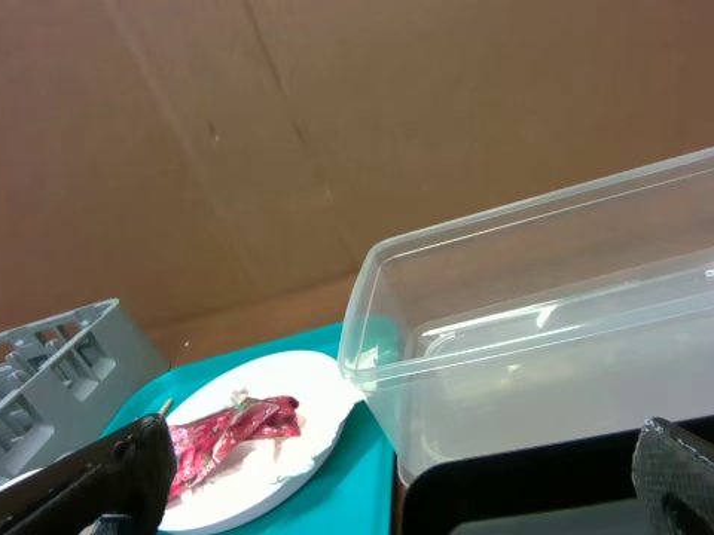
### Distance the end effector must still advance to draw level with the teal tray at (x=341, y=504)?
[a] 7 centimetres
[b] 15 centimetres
b

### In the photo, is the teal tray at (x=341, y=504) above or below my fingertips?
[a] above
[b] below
b

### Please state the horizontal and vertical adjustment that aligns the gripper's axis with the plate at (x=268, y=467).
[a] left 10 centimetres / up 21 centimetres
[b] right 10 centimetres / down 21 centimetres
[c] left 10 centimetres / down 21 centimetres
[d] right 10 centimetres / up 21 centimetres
c

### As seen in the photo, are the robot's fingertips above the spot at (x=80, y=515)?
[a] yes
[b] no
a

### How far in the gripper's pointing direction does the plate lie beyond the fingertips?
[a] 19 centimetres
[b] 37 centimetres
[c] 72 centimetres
a

